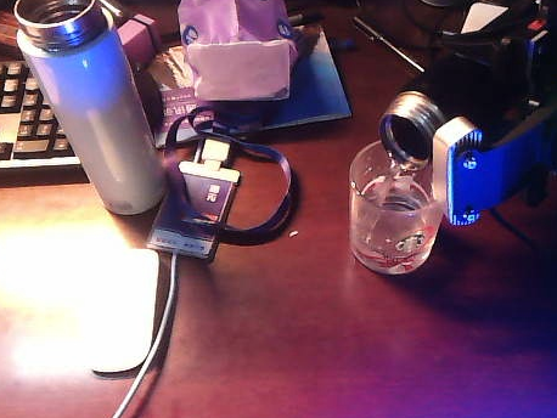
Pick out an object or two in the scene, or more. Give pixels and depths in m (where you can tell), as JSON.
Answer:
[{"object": "lanyard card", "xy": [197, 204], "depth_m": 0.526}, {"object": "glass cup", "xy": [394, 208]}, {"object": "white mouse", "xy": [129, 314], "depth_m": 0.458}, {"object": "black thermos", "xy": [408, 129], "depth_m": 0.399}]

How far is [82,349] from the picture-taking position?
1.471ft

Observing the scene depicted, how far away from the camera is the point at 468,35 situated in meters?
0.406

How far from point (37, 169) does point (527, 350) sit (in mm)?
474

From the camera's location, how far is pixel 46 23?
1.288 ft

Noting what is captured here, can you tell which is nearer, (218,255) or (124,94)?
(124,94)

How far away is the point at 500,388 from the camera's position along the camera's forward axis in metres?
0.404

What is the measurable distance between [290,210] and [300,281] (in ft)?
0.254

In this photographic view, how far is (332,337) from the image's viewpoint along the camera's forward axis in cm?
43.9

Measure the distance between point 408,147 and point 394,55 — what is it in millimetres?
278

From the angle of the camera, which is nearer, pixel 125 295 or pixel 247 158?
pixel 125 295

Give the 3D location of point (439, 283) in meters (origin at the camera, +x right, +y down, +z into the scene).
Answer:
(0.137, 0.064, 0.462)

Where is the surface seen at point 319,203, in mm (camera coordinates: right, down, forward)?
(39, -5, 523)

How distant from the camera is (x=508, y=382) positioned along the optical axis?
0.406 m

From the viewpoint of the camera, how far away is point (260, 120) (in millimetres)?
576

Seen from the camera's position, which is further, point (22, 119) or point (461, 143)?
point (22, 119)

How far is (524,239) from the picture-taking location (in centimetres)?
48.4

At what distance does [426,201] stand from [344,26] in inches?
13.11
